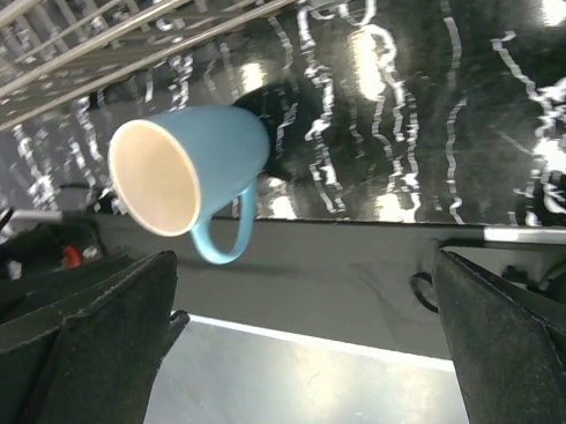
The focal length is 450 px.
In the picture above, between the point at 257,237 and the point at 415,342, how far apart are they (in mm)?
167

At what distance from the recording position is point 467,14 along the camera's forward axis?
0.263 meters

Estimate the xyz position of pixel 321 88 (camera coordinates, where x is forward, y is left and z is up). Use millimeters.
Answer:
(333, -29, 92)

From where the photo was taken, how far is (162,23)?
0.387m

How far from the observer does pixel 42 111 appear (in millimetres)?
388

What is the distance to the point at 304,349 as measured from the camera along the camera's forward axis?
0.447 meters

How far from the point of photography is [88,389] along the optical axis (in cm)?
9.5

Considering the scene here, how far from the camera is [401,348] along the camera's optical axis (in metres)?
0.384

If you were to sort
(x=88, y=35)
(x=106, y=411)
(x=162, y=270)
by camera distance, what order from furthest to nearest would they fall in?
(x=88, y=35)
(x=162, y=270)
(x=106, y=411)

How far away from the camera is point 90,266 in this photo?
279 mm

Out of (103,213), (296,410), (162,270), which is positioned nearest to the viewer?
(162,270)

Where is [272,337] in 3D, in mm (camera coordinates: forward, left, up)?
(467, 11, -129)

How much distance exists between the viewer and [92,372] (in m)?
0.097

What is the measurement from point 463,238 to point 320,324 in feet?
0.540

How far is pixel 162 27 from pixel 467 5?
0.818 ft

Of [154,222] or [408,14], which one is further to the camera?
[154,222]

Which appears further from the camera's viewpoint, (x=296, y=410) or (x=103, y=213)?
(x=103, y=213)

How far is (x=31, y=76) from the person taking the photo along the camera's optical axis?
0.787 feet

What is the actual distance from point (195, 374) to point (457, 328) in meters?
0.502

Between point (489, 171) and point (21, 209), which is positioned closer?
point (489, 171)

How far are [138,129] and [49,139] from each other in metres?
0.298

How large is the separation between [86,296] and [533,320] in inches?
3.81

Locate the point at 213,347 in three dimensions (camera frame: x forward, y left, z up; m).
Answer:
(0.528, 0.080, -0.155)
